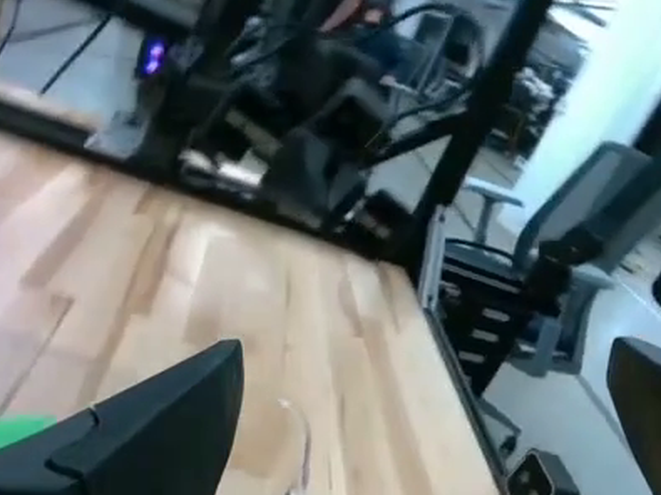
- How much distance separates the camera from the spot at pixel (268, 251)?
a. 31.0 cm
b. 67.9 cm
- b
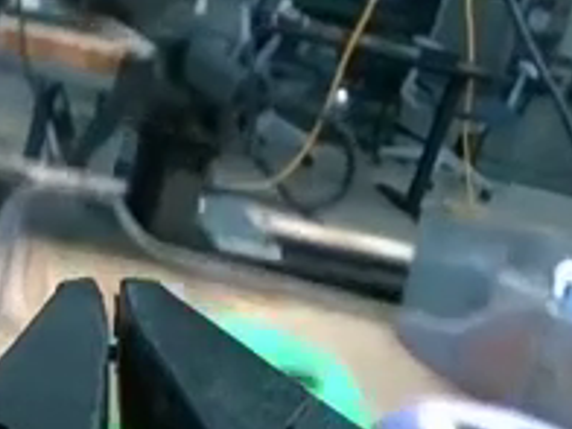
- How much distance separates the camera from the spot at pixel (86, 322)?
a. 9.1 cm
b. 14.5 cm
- a
